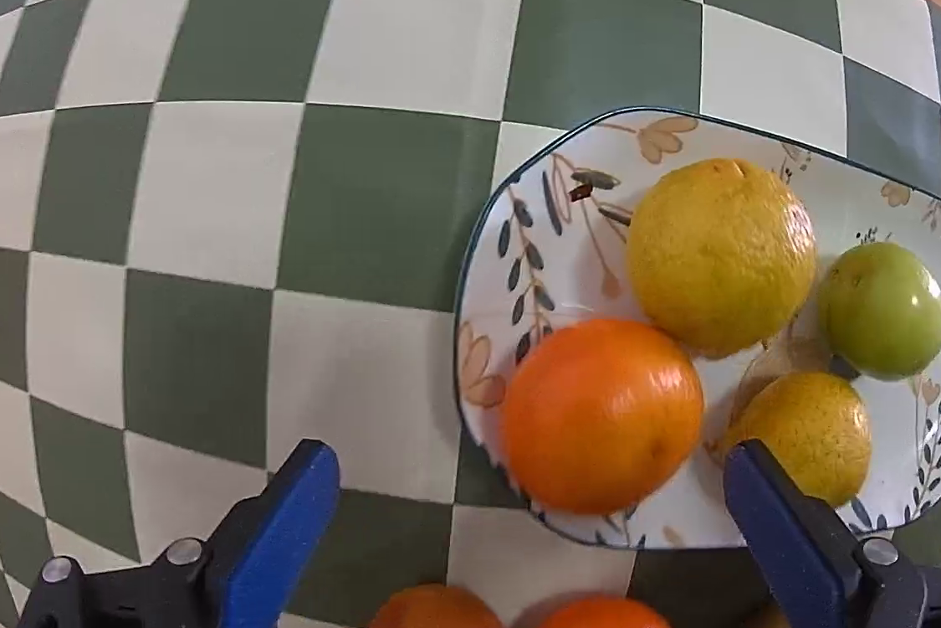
1. Compared with the yellow fruit located at 721,249, does the bright orange located at 600,411 have more room between it and the photo's top edge?
Yes
2. If this photo were rotated a quarter turn anticlockwise, which part would the yellow fruit located at 721,249 end up in, top or bottom?
Top
